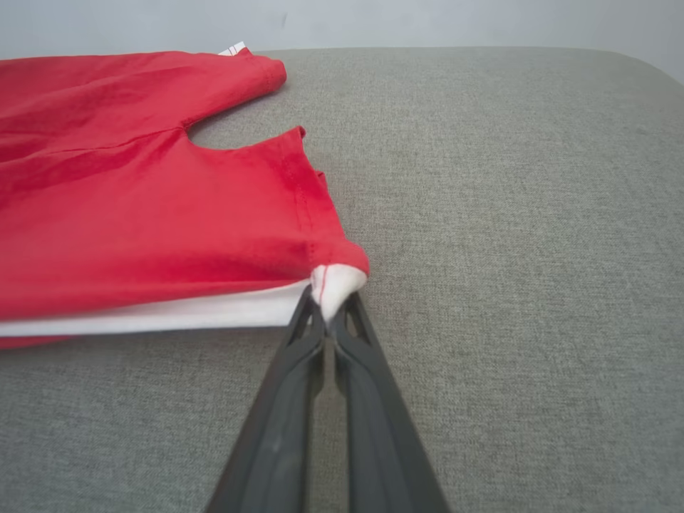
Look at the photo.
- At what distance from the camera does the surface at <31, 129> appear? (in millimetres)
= 237
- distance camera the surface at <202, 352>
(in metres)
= 0.140
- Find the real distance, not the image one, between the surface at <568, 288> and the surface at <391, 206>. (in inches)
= 3.5
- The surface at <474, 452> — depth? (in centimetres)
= 11.2
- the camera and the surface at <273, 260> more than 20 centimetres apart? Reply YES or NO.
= NO
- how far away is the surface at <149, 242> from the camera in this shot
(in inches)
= 6.5
